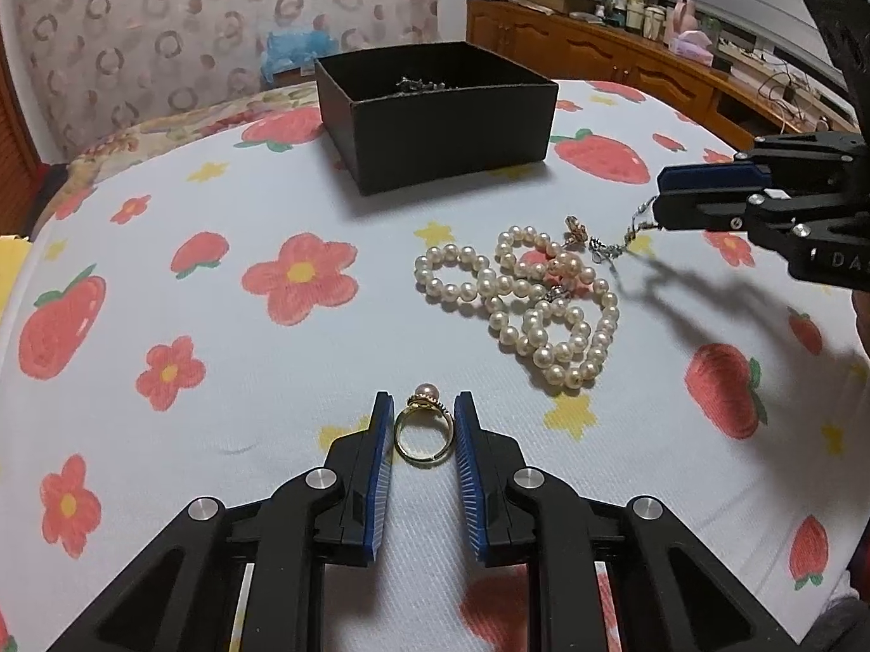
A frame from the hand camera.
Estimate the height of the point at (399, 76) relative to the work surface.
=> 31 millimetres
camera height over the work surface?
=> 125 millimetres
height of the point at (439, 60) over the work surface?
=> 42 millimetres
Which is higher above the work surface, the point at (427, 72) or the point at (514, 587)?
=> the point at (427, 72)
